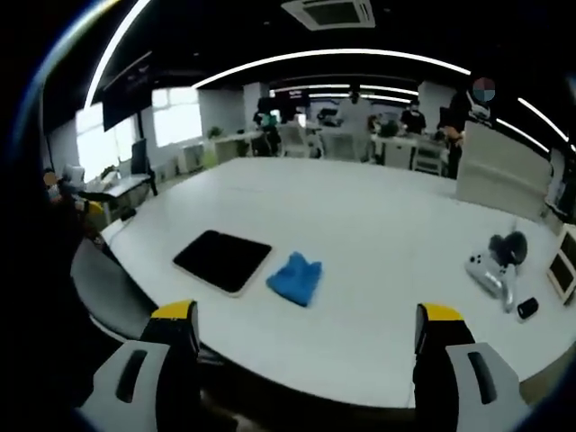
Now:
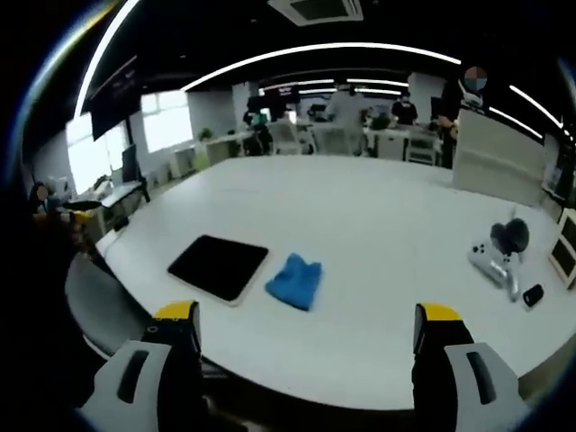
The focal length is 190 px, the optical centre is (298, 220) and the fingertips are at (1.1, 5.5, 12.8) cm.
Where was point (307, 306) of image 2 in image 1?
[306, 303]
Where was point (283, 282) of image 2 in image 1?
[285, 278]
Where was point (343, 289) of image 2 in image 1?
[341, 289]
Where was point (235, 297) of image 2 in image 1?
[237, 289]
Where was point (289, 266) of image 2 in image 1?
[291, 264]
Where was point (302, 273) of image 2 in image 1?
[303, 271]
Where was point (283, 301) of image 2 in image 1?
[283, 297]
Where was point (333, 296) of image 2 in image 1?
[331, 295]
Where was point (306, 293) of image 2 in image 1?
[306, 291]
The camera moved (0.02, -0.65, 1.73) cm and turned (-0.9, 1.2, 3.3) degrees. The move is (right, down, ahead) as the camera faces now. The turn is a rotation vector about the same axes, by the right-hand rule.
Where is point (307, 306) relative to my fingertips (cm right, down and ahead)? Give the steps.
Same point in image 1: (306, 303)
Lens distortion: small
Without the rotation = (306, 303) rotated by (0.9, -1.2, -3.3) degrees = (307, 299)
Parallax in y = 299 - 306 = -7 px, too small to triangulate
Depth: about 28.3 cm
Right of the camera: about 1.4 cm
Down from the camera: about 13.8 cm
From the fingertips = (right, down, depth) - fingertips = (1.4, 13.8, 28.3) - (1.1, 5.5, 12.8) = (0.3, 8.3, 15.5) cm
Would the fingertips close on that exact spot? no
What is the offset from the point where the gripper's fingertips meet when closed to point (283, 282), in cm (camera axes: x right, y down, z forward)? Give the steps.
Same point in image 1: (285, 278)
Lens distortion: small
Without the rotation = (285, 278) rotated by (0.9, -1.2, -3.3) degrees = (284, 276)
Parallax in y = 276 - 282 = -6 px, too small to triangulate
Depth: about 33.0 cm
Right of the camera: about -2.6 cm
Down from the camera: about 11.1 cm
From the fingertips = (right, down, depth) - fingertips = (-2.6, 11.1, 33.0) - (1.1, 5.5, 12.8) = (-3.7, 5.6, 20.2) cm
Would the fingertips close on that exact spot? no
